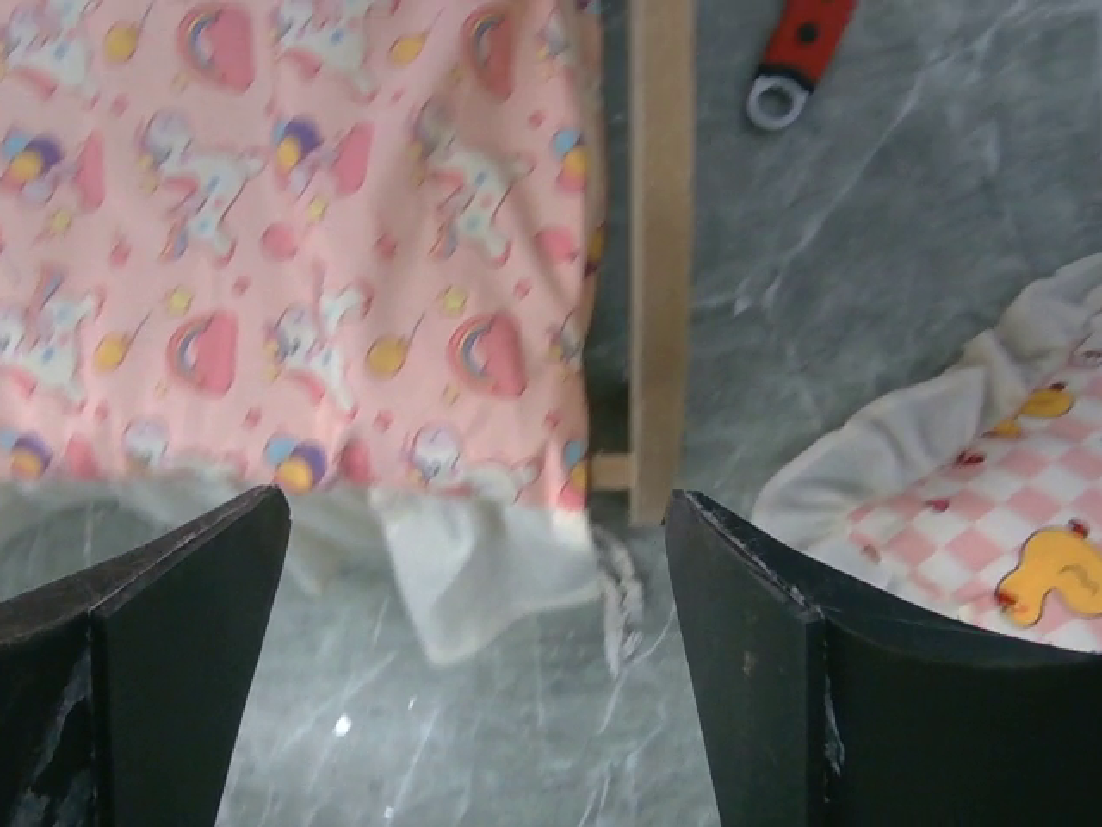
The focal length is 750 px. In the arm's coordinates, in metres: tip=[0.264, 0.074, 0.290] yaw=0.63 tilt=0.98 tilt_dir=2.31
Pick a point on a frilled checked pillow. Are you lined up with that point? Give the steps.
Frilled checked pillow: pixel (1071, 500)
Spot straight below the gripper: (555, 494)
Error right in the picture ≈ 0.212 m
Error up in the picture ≈ -0.004 m
Picture right, in the arm's axes = (cos(yaw), sin(yaw)) = (cos(0.63), sin(0.63)) = (0.808, 0.589)
Picture up, in the arm's axes = (-sin(yaw), cos(yaw)) = (-0.589, 0.808)
Move = error right · picture right + error up · picture up = 0.212 · (0.808, 0.589) + (-0.004) · (-0.589, 0.808) = (0.174, 0.122) m
Target = tip + move = (0.264, 0.074) + (0.174, 0.122) = (0.438, 0.196) m
Distance to move = √(0.174² + 0.122²) = 0.213 m
Lined up (within 0.02 m)? 0.213 ≥ 0.02, so no
